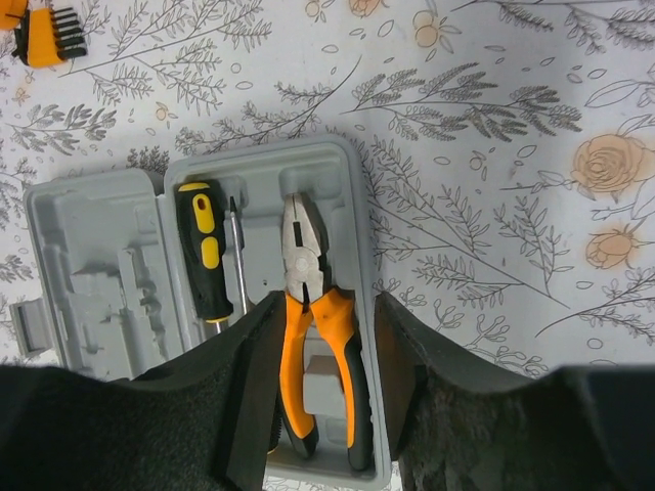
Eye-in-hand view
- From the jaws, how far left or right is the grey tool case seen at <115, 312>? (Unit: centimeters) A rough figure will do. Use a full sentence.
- The sideways correction needed to align the end effector with the grey tool case seen at <115, 312> is 15 cm to the left.
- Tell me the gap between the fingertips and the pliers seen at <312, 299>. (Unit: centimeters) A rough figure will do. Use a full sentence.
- The gap from the gripper tips to the pliers seen at <312, 299> is around 7 cm.
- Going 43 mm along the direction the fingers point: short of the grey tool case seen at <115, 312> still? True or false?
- true
